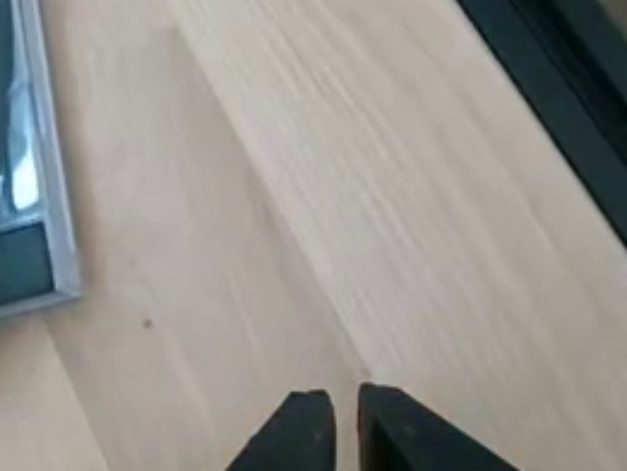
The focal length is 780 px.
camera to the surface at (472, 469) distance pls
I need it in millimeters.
Approximately 78 millimeters.
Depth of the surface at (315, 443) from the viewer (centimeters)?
Close to 8.4 centimeters.
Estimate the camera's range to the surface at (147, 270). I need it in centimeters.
It's 13.8 centimeters away.
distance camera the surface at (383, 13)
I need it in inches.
Looks like 5.6 inches.
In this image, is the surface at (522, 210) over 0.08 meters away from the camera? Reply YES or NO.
YES.
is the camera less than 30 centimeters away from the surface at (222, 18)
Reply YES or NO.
YES.
